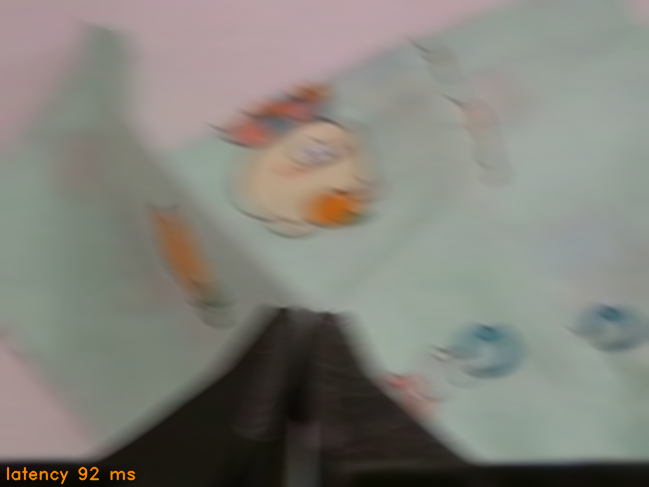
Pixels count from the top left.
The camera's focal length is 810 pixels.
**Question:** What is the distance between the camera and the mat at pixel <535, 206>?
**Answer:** Its depth is about 17.5 inches.

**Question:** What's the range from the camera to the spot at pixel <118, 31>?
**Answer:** Estimated at 17.7 inches.

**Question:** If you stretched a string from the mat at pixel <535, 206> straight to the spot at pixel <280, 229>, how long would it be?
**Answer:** Somewhere around 5.6 inches.

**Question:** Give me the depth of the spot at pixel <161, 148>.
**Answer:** Depth: 17.1 inches.

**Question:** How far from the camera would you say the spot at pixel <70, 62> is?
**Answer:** It's roughly 17.4 inches from the lens.

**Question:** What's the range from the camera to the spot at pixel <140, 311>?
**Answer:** 16.1 inches or so.

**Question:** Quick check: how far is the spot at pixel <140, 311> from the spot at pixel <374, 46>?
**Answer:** Approximately 7.8 inches.

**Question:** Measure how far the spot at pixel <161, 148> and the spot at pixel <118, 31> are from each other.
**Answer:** That's roughly 3.0 inches.

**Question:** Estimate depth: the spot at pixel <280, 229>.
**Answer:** It's about 16.8 inches away.

